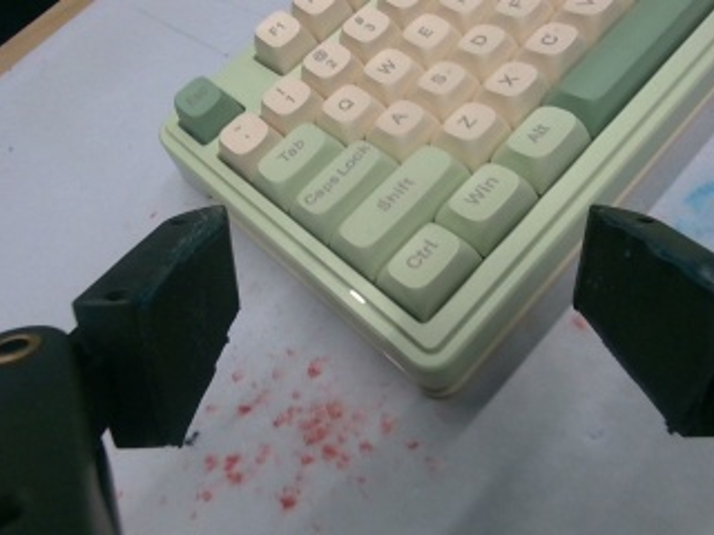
If you measured straight from point (121, 344) to point (72, 63) with a ruler, what would you get? A rough figure will do. Reply in plain English.
Answer:
Approximately 29 centimetres.
Please determine how far apart the kbd located at (433, 268) and point (581, 444) are. A rough figure will do. Reply in plain English.
Answer:
6 centimetres or so.
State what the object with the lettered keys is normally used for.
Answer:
Typing on a computer.
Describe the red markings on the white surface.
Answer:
Scattered red specks and blotches.
Check whether the distance from the camera to the kbd located at (433, 268) is below 20 centimetres. (Y/N)
Answer:
Y
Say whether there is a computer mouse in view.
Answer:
No, there isn't.
